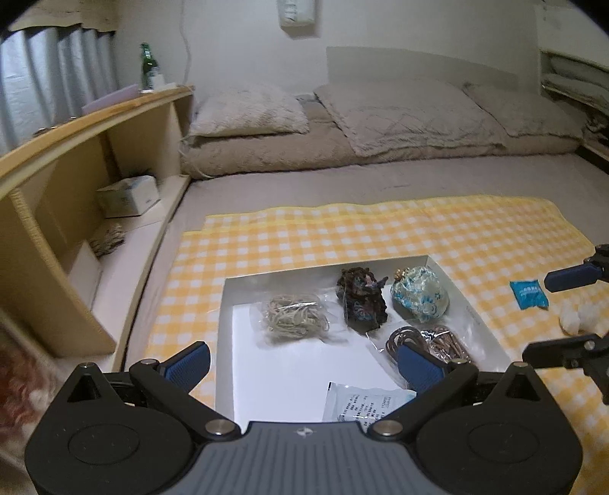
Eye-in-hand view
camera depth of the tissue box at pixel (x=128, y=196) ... 0.579 metres
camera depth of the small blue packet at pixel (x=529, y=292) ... 0.357 metres
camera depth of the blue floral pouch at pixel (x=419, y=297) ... 0.346 metres
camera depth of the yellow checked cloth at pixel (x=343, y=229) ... 0.556 metres
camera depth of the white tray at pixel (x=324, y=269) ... 0.397 metres
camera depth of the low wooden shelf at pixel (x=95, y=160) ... 0.609 metres
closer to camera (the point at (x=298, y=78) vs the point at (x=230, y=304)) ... The point at (x=230, y=304)
